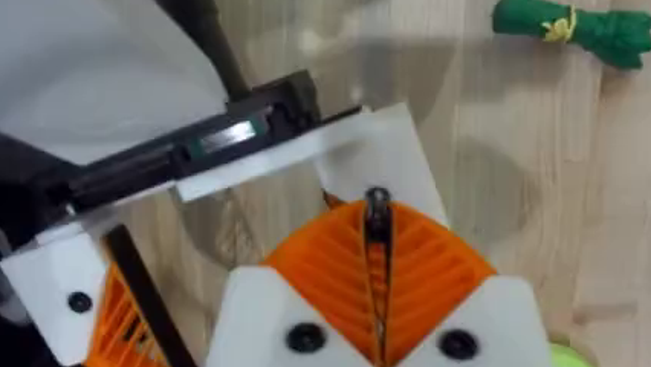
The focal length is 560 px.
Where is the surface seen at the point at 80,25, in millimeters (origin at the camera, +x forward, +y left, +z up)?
(137, 57, 37)

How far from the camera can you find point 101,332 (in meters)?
0.24

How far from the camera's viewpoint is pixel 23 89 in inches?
6.04

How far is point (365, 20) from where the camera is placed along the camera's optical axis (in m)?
0.37

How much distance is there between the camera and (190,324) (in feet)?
1.42

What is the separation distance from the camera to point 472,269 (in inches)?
6.41

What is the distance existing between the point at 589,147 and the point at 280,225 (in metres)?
0.22

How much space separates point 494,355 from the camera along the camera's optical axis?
13.3cm

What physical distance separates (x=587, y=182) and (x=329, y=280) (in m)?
0.27

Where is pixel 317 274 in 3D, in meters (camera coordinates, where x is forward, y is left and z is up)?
(0.166, 0.002, -0.027)

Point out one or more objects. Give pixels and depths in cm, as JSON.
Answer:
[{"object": "thin dark screw", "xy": [378, 217], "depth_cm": 18.4}, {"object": "white holder", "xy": [361, 138], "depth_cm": 20.0}, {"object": "green vegetable", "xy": [576, 25], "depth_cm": 33.6}, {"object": "white mount", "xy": [54, 295], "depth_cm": 23.4}]

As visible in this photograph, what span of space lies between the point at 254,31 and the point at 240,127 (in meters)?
0.20

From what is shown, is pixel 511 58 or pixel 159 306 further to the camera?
pixel 511 58

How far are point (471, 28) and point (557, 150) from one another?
101 mm

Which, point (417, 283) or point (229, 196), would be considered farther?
point (229, 196)

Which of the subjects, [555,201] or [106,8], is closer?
[106,8]

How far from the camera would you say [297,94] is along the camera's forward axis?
19.6cm

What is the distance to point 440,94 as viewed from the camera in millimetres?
371
